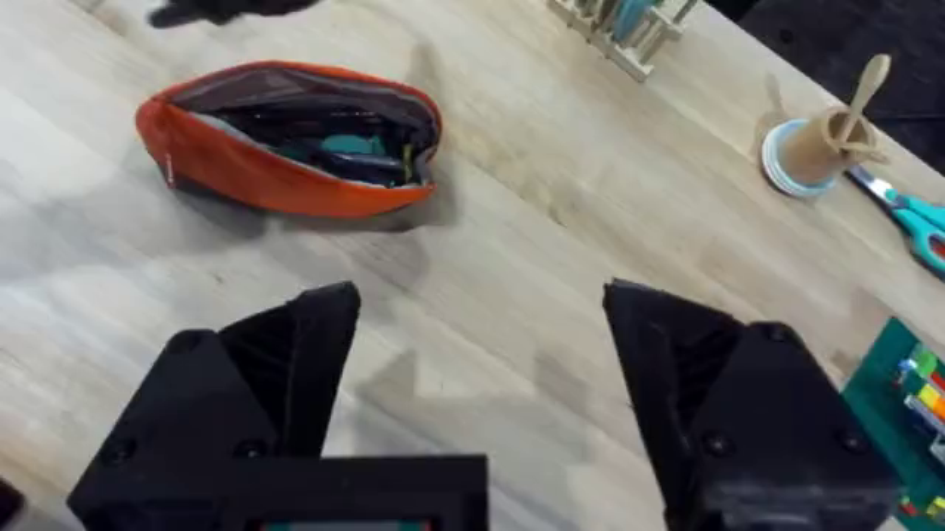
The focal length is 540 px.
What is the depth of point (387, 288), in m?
0.466
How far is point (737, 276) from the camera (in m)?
0.531
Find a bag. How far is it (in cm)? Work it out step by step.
Location: (290, 140)
Edge pixels: (277, 211), (295, 61)
Apparent span = sqrt((295 - 277)^2 + (211 - 61)^2) = 151 px
Real span: about 11.3 cm
Depth = focal length * real span / apparent span = 540 * 11.3 / 151 = 40.4 cm
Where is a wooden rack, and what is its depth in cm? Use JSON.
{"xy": [620, 30], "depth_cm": 50.9}
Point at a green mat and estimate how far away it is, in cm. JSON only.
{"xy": [908, 384], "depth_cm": 51.8}
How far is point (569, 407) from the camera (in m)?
0.474
